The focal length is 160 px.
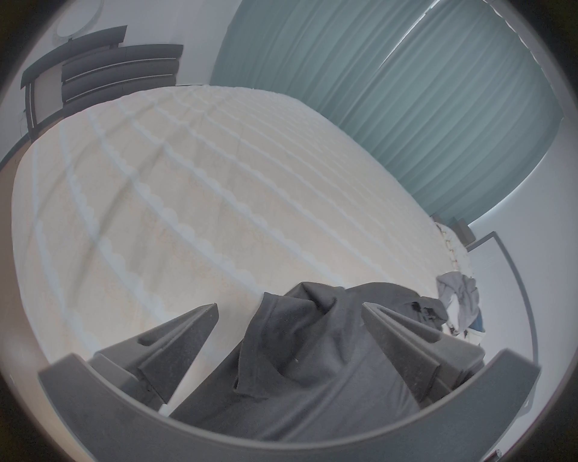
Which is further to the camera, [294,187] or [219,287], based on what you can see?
[294,187]

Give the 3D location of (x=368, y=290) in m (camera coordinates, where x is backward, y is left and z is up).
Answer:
(-0.216, -0.125, -0.092)

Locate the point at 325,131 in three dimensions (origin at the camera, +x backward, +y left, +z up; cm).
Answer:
(-68.2, -18.5, 48.7)

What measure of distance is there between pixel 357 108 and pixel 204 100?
128.0 centimetres

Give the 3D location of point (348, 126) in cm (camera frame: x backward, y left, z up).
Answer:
(-118.0, -53.7, 92.6)

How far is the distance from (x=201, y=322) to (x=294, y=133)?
532 mm

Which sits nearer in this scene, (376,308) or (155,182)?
(376,308)

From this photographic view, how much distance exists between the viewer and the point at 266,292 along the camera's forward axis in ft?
0.533

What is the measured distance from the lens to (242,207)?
0.687 ft

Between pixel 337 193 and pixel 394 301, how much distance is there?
26.2 centimetres

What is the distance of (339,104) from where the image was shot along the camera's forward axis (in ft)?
3.578

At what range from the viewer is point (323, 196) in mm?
320

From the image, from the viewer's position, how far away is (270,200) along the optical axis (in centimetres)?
24.2

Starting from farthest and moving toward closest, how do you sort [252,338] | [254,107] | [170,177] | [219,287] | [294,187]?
[254,107], [294,187], [170,177], [219,287], [252,338]

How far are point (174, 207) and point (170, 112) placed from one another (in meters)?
0.286

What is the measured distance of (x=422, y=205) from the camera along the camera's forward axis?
1.240m

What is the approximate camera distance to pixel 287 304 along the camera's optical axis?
0.144 m

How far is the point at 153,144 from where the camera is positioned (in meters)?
0.187

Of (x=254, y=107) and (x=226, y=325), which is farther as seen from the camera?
(x=254, y=107)

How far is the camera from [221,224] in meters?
0.181

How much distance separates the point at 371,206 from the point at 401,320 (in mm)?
424

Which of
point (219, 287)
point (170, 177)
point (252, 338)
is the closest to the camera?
point (252, 338)

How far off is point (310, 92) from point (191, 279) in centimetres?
166.0
